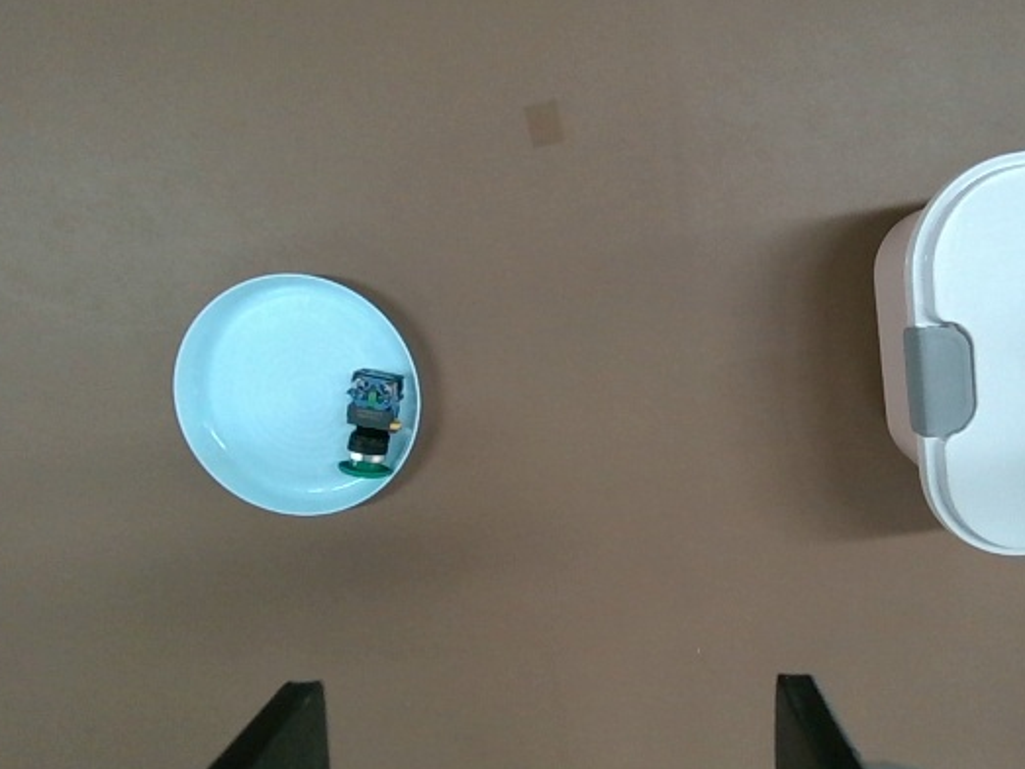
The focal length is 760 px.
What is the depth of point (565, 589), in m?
0.62
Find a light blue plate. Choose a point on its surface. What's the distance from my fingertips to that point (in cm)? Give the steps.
Where the fingertips would meet: at (556, 692), depth ≈ 16.4 cm
Light blue plate: at (269, 358), depth ≈ 58.4 cm
Ahead = object depth - fingertip depth = 58.4 - 16.4 = 42.0 cm
Right of the fingertips ≈ -24.8 cm
Down from the fingertips ≈ -9.8 cm
Straight-line distance = √(ahead² + right² + down²) = √(42.0² + (-24.8)² + (-9.8)²) = 49.8 cm
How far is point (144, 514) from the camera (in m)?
0.61
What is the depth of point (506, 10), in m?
0.54
